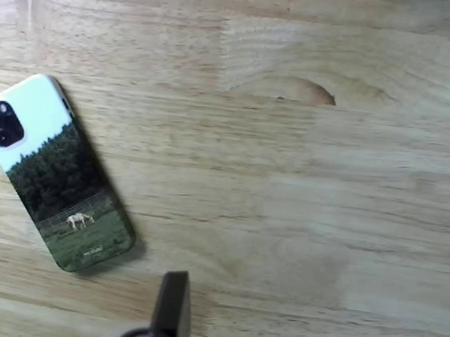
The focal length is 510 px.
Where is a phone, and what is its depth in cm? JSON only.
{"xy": [57, 173], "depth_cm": 39.5}
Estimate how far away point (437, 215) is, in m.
0.36
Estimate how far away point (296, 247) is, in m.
0.39
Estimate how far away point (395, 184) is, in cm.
36.0
